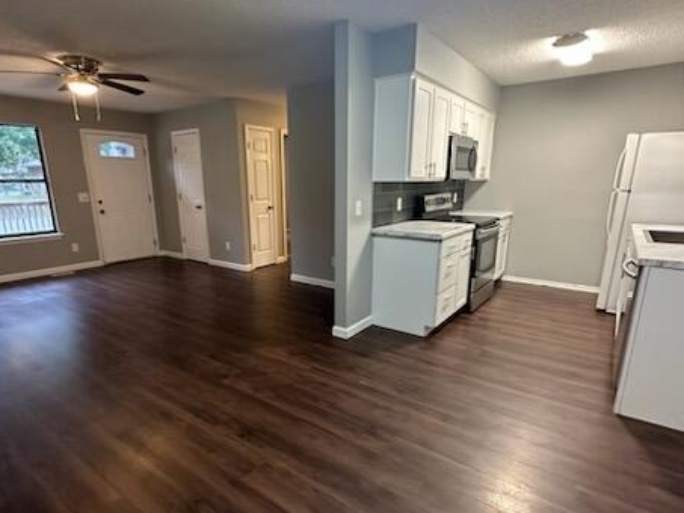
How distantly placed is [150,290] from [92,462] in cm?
339

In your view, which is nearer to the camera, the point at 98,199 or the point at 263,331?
the point at 263,331

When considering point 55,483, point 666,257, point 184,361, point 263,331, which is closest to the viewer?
point 55,483

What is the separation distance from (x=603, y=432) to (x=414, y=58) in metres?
2.89

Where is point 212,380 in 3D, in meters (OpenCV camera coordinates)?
(-0.95, 0.91, 2.70)

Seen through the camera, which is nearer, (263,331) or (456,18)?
(456,18)

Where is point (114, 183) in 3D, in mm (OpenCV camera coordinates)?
(-3903, -1226, 6433)

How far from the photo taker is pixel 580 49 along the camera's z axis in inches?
141

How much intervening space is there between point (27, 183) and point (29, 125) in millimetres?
805

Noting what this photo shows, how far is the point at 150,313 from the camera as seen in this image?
13.4ft

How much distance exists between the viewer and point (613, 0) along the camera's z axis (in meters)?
2.81

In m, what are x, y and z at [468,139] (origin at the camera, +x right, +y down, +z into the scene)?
(1.34, -1.23, 4.29)

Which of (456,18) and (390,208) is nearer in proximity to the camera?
(456,18)

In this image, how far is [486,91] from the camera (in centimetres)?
481

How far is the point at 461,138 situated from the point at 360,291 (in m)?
1.94

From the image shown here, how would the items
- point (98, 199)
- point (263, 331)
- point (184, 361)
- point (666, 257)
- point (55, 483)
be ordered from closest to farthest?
point (55, 483) < point (666, 257) < point (184, 361) < point (263, 331) < point (98, 199)

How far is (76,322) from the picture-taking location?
3.76 metres

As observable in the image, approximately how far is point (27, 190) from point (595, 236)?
7711mm

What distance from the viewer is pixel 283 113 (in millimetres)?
6551

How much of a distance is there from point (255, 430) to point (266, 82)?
13.5 feet

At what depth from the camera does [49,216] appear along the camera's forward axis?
5.69 metres

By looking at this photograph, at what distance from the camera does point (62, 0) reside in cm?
255

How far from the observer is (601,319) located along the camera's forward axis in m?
4.04
